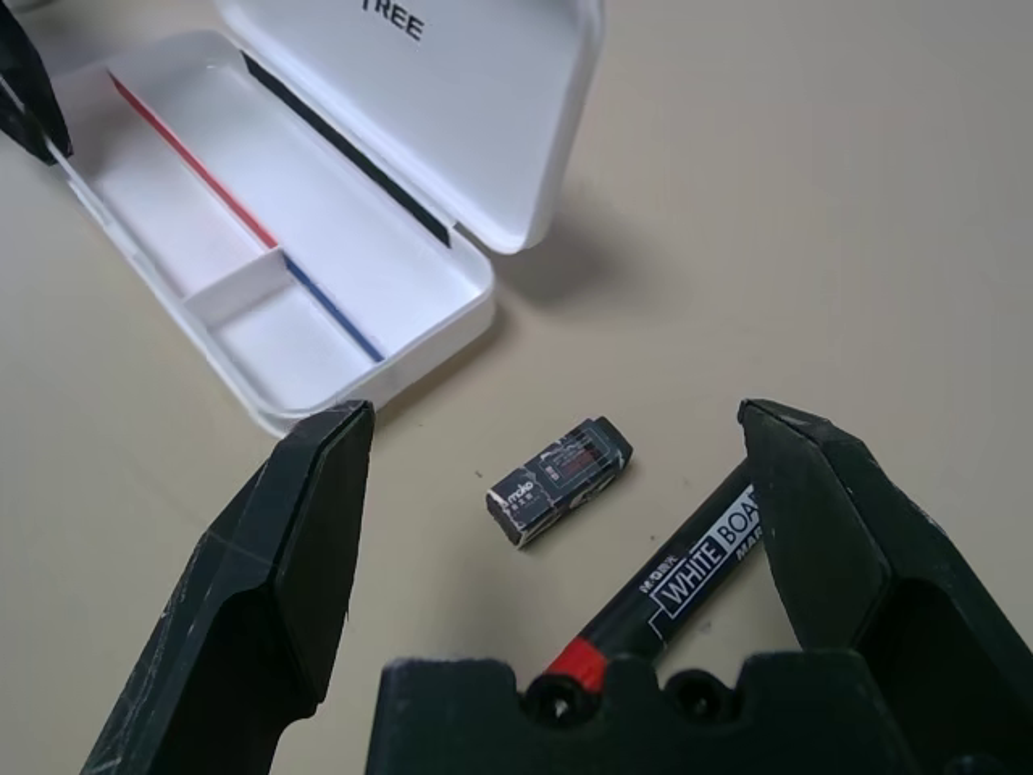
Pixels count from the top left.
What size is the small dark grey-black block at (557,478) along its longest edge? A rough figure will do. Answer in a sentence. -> Based on the photo, the length of the small dark grey-black block at (557,478) is estimated at 4 centimeters.
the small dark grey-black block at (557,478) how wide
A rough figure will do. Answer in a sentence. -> Edge to edge, the small dark grey-black block at (557,478) spans 2 centimeters.
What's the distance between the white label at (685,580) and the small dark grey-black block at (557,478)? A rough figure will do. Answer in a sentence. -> The small dark grey-black block at (557,478) lies at a distance from the white label at (685,580) of about 4 centimeters.
